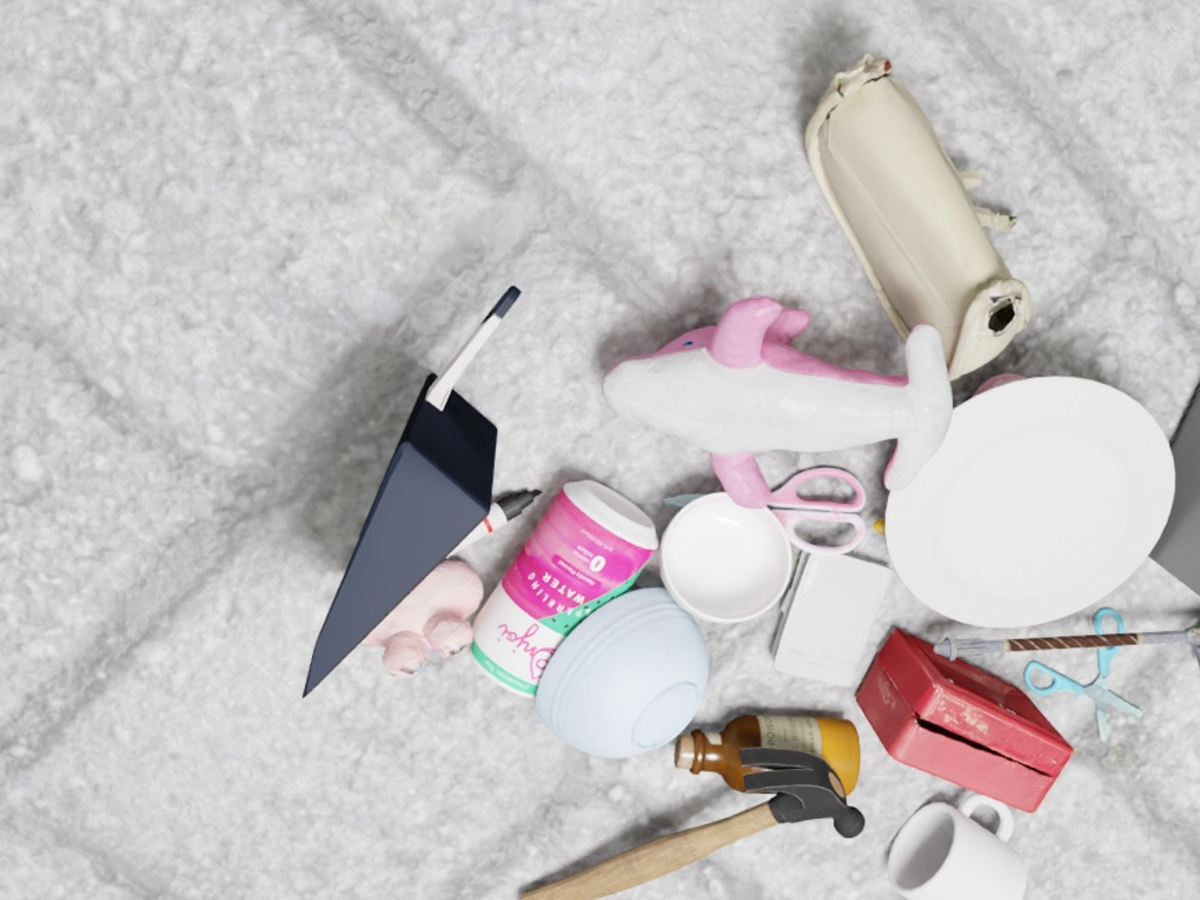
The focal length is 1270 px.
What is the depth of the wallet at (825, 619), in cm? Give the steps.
Endpoints: (850, 555), (809, 680)
Real size: about 11.4 cm
Apparent size = sqrt((850 - 809)^2 + (680 - 555)^2) = 132 px
Distance = focal length * real size / apparent size = 1270 * 11.4 / 132 = 109.7 cm
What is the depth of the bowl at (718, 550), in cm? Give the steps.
Endpoints: (658, 559), (794, 559)
Real size: about 10.9 cm
Apparent size = 794 - 658 = 136 px
Distance = focal length * real size / apparent size = 1270 * 10.9 / 136 = 101.8 cm
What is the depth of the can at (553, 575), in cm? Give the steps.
Endpoints: (625, 496), (499, 684)
Real size: about 18.1 cm
Apparent size = sqrt((625 - 499)^2 + (684 - 496)^2) = 226 px
Distance = focal length * real size / apparent size = 1270 * 18.1 / 226 = 101.7 cm
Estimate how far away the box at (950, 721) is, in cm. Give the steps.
Endpoints: (864, 677), (1060, 774)
Real size: about 18.9 cm
Apparent size = sqrt((1060 - 864)^2 + (774 - 677)^2) = 219 px
Distance = focal length * real size / apparent size = 1270 * 18.9 / 219 = 109.6 cm
